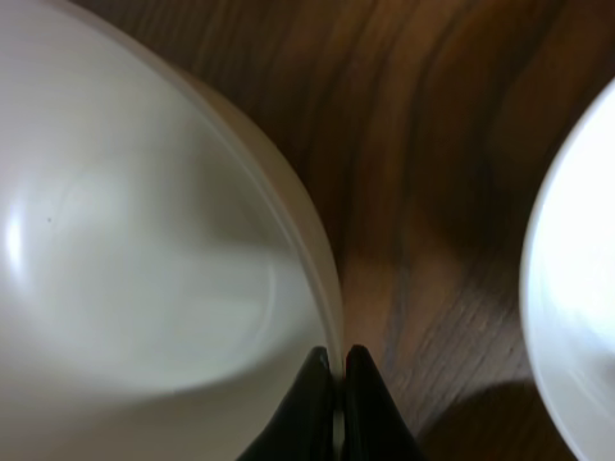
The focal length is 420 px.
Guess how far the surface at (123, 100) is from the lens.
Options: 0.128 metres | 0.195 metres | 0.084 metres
0.128 metres

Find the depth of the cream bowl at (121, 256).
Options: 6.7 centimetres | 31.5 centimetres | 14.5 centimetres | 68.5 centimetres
14.5 centimetres

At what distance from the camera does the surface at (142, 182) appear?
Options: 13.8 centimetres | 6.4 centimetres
13.8 centimetres

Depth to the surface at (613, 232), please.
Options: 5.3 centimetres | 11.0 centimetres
11.0 centimetres

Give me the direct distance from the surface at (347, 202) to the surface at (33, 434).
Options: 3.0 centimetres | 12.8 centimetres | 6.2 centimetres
12.8 centimetres

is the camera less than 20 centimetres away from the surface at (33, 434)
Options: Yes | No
Yes

